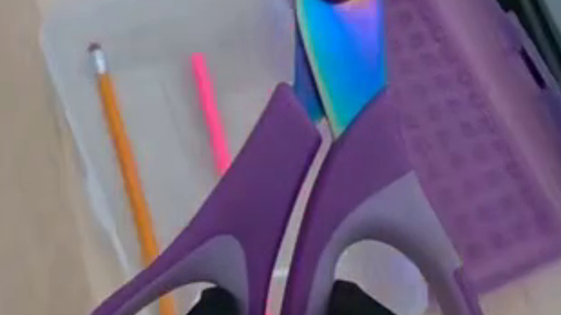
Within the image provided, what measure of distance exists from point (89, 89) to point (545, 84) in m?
0.264

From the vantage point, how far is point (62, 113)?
31.2 cm

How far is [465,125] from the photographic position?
374 millimetres

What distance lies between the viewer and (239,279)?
9.9 centimetres

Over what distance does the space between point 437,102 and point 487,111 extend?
34 mm

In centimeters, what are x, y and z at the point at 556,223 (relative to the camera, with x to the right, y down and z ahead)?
(16.0, 3.9, 35.7)

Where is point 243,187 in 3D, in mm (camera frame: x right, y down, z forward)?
(-7, 5, 101)

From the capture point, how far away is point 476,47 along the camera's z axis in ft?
1.272

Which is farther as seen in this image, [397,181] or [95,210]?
[95,210]

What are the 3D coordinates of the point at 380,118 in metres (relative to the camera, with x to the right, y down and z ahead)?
(0.016, -0.006, 0.101)

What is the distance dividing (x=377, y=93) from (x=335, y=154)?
0.012 metres

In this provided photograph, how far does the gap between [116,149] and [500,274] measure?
0.219m

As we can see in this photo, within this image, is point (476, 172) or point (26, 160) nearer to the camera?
point (26, 160)

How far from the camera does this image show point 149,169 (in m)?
0.310

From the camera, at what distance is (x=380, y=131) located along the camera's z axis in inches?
3.98

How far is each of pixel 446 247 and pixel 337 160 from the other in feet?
0.087

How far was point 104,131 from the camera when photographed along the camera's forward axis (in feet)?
1.024

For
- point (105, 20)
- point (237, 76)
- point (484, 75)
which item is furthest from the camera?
point (484, 75)

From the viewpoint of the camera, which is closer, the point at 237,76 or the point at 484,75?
the point at 237,76

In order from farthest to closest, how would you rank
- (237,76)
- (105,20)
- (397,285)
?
(237,76), (105,20), (397,285)

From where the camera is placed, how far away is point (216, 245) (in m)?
0.100

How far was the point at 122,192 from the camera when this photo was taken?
30.1cm
